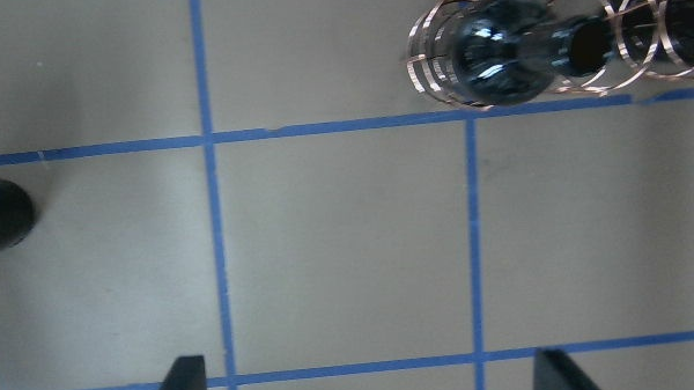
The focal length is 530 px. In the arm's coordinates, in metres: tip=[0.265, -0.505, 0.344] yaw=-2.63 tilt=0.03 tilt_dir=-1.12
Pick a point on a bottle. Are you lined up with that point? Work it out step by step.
Bottle: at (510, 49)
Going straight down, the gripper lands at: (339, 202)
Gap right in the image ≈ 0.095 m
Gap up in the image ≈ 0.113 m
Image right, in the arm's axes = (cos(yaw), sin(yaw)) = (cos(-2.63), sin(-2.63)) = (-0.872, -0.490)
Image up, in the arm's axes = (-sin(yaw), cos(yaw)) = (0.490, -0.872)
Move = gap right × image right + gap up × image up = 0.095 × (-0.872, -0.490) + 0.113 × (0.490, -0.872) = (-0.027, -0.145) m
Goal = tip + move = (0.265, -0.505) + (-0.027, -0.145) = (0.238, -0.650) m
Length of the move = √((-0.027)² + (-0.145)²) = 0.147 m
Lined up (within 0.02 m)? 0.147 ≥ 0.02, so no
